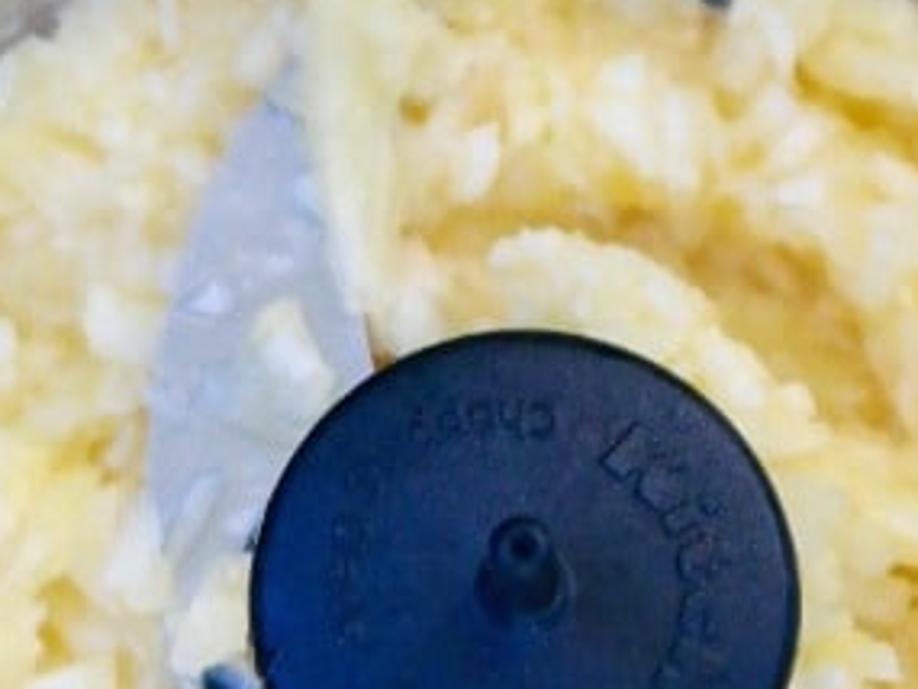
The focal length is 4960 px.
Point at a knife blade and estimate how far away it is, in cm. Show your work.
Position in the image: (246, 339)
Edge pixels: (181, 613), (301, 69)
Span in the image = sqrt((301 - 181)^2 + (613 - 69)^2) = 557 px
Actual span: about 4.3 cm
Depth = focal length * actual span / span in the image = 4960 * 4.3 / 557 = 38.3 cm
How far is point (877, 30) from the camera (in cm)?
38.9
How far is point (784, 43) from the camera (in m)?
0.386
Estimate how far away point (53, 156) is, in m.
0.389
